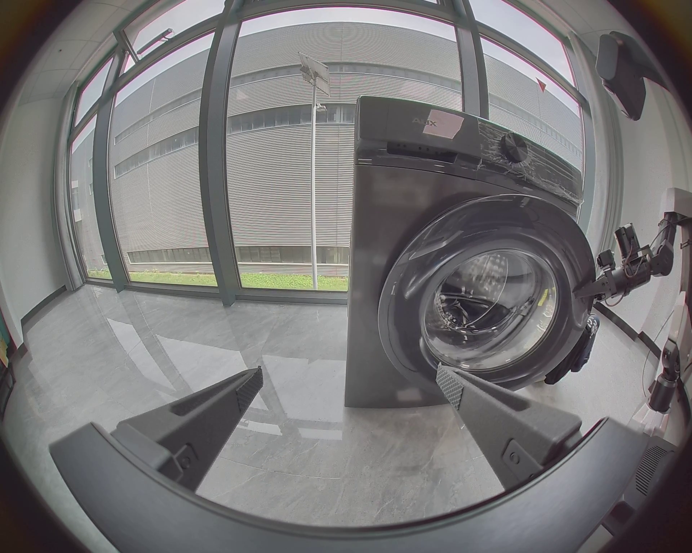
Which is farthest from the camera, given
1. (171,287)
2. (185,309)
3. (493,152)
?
(171,287)

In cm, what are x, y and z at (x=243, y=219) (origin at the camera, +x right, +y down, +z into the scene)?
(-62.9, -35.5, 105.2)

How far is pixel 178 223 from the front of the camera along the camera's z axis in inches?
40.87

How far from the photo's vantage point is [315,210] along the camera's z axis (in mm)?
1033

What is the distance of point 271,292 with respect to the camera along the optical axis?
1228 mm

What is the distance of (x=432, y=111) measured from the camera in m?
0.227

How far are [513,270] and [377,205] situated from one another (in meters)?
0.365

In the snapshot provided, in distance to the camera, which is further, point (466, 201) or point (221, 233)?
point (221, 233)

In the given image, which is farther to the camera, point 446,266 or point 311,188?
point 311,188

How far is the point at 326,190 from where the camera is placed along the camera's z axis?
984 mm

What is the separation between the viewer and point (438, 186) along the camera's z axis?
279 mm

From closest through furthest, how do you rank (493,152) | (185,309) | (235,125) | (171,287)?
(493,152) < (235,125) < (185,309) < (171,287)

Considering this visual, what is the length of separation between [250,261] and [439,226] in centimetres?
119.0

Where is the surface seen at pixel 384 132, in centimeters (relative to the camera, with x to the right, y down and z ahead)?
(6.1, -22.3, 24.3)

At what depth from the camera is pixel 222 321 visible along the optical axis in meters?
0.980

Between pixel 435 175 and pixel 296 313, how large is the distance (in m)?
1.019

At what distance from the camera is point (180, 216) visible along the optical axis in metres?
1.017

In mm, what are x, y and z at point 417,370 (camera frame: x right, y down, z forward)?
(182, 238, 424)

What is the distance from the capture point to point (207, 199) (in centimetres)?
84.9

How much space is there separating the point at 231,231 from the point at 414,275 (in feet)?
3.865

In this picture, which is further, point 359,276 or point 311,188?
point 311,188

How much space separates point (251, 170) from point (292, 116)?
38.5cm

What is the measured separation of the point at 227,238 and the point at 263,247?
24.2 cm
